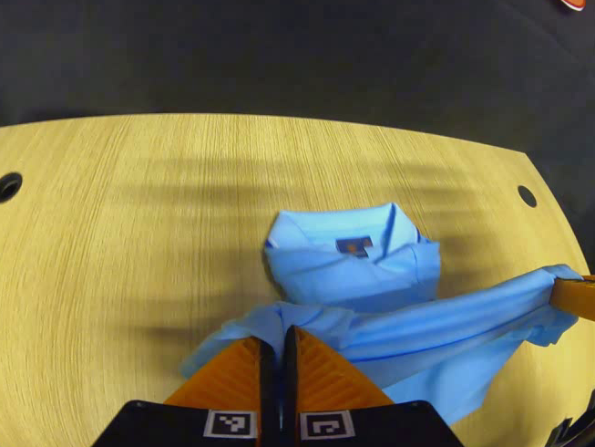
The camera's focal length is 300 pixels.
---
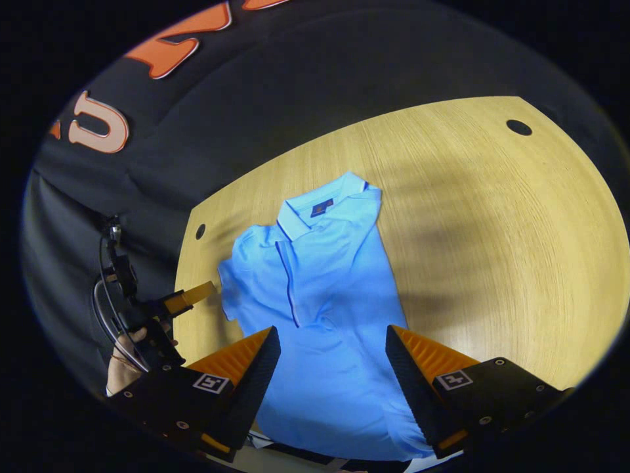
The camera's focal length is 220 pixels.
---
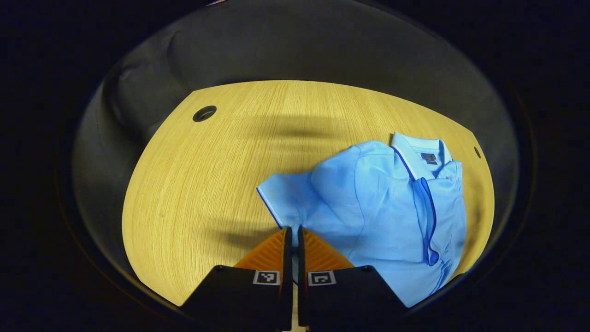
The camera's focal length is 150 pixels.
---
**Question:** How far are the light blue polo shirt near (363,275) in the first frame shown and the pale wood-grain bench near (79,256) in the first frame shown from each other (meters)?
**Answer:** 0.304

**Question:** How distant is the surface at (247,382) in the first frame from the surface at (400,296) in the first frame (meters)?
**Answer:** 0.221

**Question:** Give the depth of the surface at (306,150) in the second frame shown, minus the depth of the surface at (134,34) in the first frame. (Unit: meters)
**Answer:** 0.239

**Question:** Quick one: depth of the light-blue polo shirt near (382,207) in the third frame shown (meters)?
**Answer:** 0.151

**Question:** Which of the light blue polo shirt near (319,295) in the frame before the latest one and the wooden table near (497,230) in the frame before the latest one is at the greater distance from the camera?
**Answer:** light blue polo shirt

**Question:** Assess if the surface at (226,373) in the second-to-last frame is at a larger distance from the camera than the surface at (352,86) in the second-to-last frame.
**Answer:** No.

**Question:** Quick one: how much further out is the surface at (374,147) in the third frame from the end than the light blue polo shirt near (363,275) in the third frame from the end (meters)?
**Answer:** 0.120

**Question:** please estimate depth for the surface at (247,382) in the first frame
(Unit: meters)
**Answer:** 0.098

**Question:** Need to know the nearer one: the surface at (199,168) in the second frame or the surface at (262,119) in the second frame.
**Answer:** surface at (262,119) in the second frame

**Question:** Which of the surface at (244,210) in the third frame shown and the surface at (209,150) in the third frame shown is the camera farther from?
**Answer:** surface at (209,150) in the third frame shown

